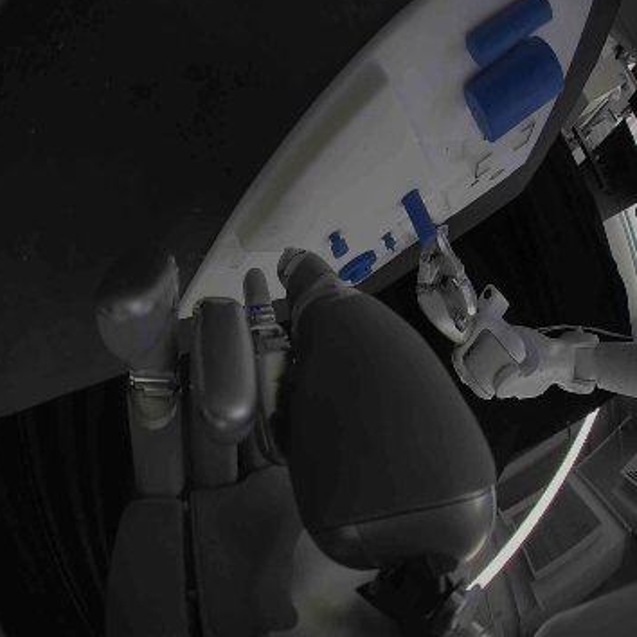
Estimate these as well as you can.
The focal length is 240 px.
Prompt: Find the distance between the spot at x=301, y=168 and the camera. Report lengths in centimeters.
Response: Depth: 10.9 cm.

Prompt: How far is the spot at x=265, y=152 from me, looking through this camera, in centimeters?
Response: The spot at x=265, y=152 sits about 11.2 cm away.

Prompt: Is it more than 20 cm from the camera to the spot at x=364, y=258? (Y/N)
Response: Y

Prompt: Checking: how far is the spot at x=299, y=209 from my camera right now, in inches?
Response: Its depth is about 5.3 in.

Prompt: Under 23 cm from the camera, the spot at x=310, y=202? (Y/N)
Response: Y

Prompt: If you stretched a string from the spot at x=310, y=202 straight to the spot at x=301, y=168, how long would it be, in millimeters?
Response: I'd say 24 mm.

